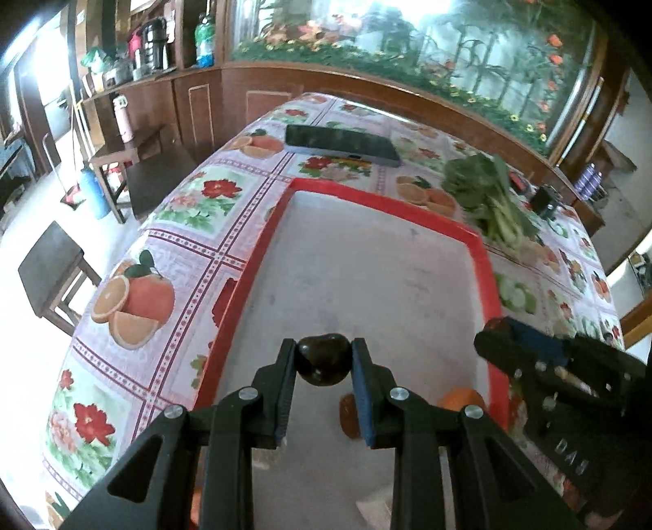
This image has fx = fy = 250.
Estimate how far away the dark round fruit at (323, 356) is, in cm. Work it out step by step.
Real size ≈ 2.4 cm
Endpoints: (323, 334), (323, 385)
Size in the image = 385 - 334 = 51 px
Depth = focal length × real size / size in the image = 250 × 2.4 / 51 = 11.8 cm
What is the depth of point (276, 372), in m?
0.093
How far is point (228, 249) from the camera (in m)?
0.198
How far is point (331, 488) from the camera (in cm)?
11.6
